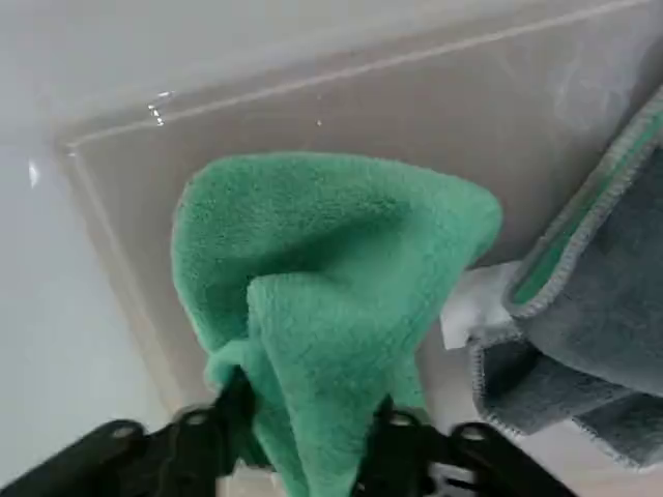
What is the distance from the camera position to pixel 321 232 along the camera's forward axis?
0.127 m

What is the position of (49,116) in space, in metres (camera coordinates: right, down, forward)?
(-0.107, -0.052, 0.149)

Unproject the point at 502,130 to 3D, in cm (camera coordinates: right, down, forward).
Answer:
(6.4, -4.7, 15.2)

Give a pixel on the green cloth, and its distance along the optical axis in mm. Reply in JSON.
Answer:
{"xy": [332, 269], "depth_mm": 127}

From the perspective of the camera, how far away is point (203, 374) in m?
0.190

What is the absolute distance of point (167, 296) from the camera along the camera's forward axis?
176 millimetres

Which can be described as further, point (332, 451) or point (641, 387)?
point (641, 387)

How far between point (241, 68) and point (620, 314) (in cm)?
16.3

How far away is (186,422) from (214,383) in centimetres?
3.2

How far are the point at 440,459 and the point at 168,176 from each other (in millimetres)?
135

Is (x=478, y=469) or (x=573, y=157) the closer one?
(x=478, y=469)

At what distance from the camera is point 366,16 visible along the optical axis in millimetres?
139

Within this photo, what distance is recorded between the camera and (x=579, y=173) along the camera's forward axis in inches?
6.20

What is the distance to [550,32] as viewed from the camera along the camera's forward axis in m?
0.140

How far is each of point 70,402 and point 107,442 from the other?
0.127 meters

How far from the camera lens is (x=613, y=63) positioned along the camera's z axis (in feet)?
0.471

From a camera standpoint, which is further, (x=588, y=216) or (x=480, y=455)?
(x=588, y=216)

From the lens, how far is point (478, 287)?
172 mm
